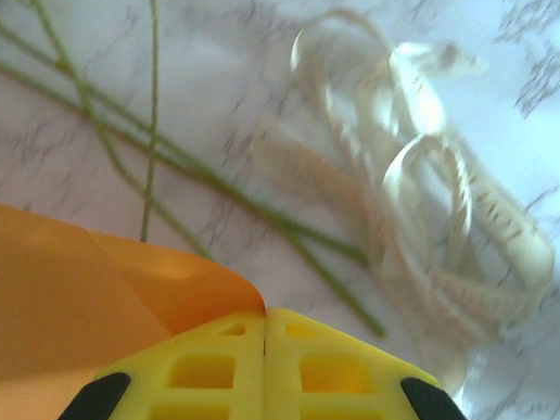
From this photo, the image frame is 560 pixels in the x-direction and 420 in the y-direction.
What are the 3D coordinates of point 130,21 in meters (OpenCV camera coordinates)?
(-0.103, -0.131, 0.285)

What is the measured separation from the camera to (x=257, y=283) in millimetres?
239

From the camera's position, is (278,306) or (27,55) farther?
(27,55)

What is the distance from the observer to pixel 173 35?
282 mm

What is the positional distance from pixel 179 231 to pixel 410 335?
0.462 feet

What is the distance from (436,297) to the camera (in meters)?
0.206

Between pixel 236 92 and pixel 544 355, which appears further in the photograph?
pixel 236 92

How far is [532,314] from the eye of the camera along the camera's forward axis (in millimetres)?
221

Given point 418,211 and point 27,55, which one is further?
point 27,55

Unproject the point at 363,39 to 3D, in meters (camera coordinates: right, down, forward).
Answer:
(0.055, -0.114, 0.283)

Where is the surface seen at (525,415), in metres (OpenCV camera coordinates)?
(0.126, 0.105, 0.224)

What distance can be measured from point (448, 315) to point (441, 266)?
0.042 m

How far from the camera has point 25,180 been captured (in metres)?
0.253

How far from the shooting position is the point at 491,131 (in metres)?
0.266

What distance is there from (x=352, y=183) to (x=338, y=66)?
85 millimetres

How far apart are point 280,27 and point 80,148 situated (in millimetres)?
153

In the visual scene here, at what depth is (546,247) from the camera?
0.244 meters

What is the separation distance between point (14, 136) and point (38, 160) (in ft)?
0.081

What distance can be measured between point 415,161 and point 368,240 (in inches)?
2.40

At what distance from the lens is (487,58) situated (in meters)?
0.280

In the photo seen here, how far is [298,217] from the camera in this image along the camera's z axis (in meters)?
0.250
